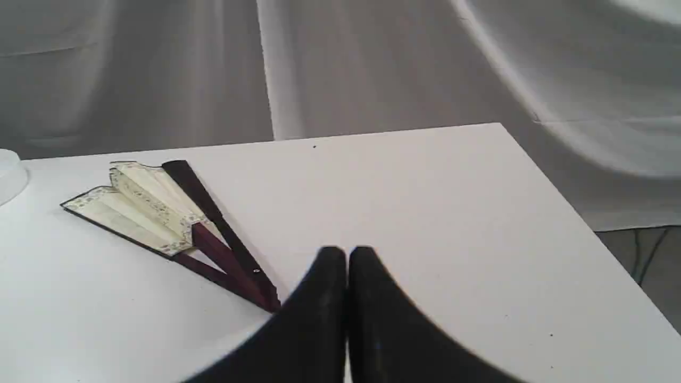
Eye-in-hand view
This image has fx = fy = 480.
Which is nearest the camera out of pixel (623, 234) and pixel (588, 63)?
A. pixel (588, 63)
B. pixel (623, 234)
A
